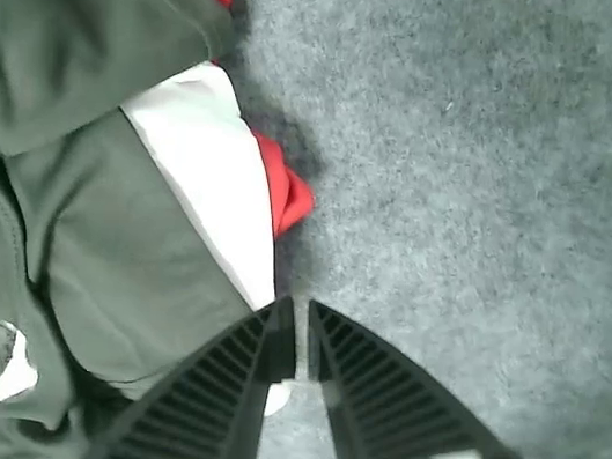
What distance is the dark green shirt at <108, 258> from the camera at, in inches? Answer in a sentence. In this image, the depth of the dark green shirt at <108, 258> is roughly 6.9 in.
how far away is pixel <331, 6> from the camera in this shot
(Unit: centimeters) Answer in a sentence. The estimated depth of pixel <331, 6> from the camera is 18.5 cm.
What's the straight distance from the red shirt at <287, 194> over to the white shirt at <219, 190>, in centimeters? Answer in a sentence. The real-world distance between the red shirt at <287, 194> and the white shirt at <219, 190> is approximately 2.4 cm.
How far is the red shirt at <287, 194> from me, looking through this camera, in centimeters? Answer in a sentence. The depth of the red shirt at <287, 194> is 18.2 cm.
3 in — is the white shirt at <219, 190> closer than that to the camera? No
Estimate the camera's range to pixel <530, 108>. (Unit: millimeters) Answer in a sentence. Measured from the camera, pixel <530, 108> is 190 mm away.
